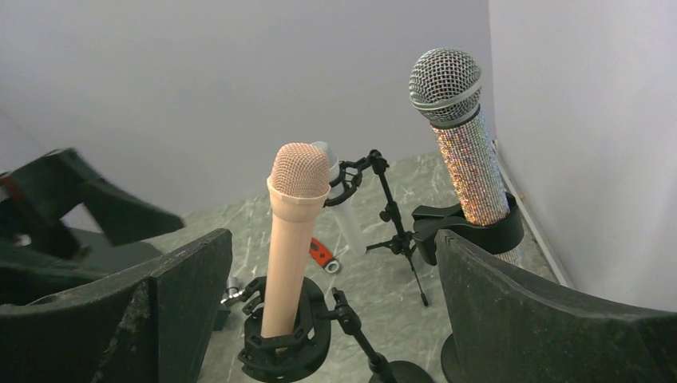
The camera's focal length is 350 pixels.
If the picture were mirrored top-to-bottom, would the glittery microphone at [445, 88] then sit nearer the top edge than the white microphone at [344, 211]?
no

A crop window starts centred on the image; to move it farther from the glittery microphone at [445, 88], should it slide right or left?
left

